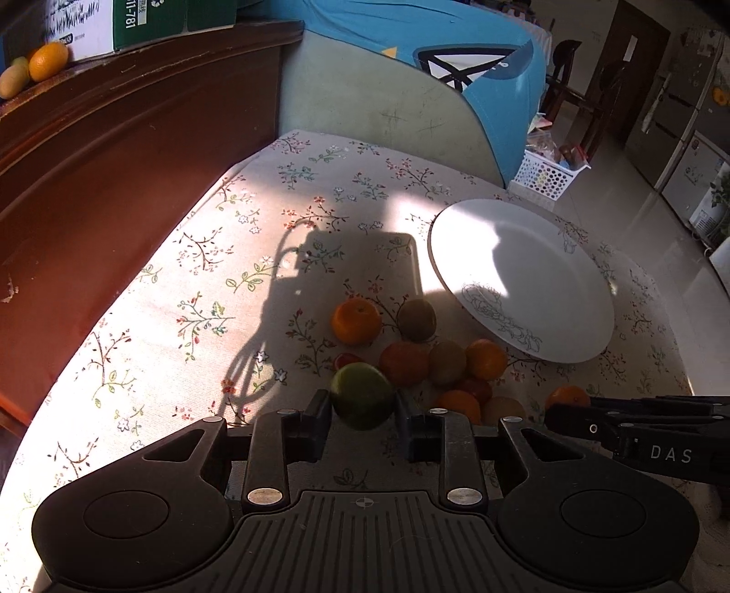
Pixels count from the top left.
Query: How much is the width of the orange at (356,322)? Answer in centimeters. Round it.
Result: 3 centimeters
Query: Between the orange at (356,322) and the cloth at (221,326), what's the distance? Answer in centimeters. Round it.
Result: 9 centimeters
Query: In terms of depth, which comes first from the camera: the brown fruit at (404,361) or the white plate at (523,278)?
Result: the brown fruit
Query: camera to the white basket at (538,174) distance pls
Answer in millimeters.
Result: 1072 millimeters
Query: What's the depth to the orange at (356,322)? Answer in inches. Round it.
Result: 8 inches
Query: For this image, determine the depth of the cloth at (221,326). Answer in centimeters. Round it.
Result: 21 centimeters
